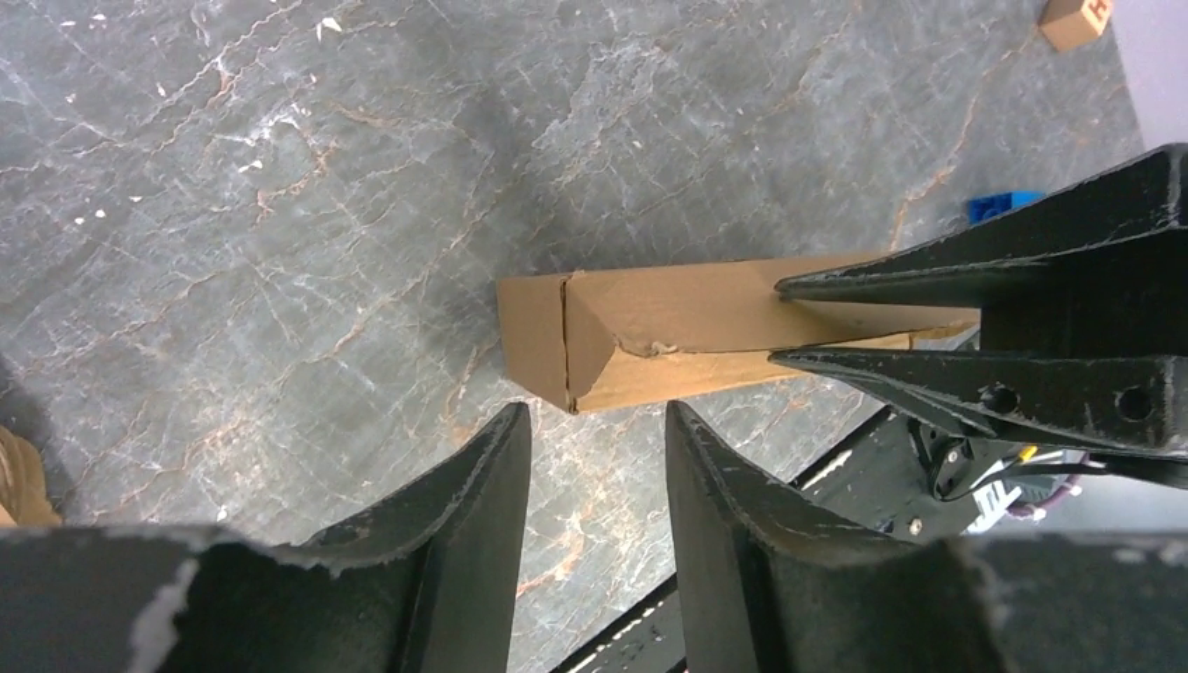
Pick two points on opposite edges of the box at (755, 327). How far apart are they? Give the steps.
Real size ≈ 20.9 cm
Edge pixels: (503, 349), (965, 309)
Apparent size = √((965 − 503)² + (349 − 309)²) = 464 px
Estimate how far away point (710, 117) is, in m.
0.351
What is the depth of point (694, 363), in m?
0.218
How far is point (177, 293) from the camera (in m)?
0.250
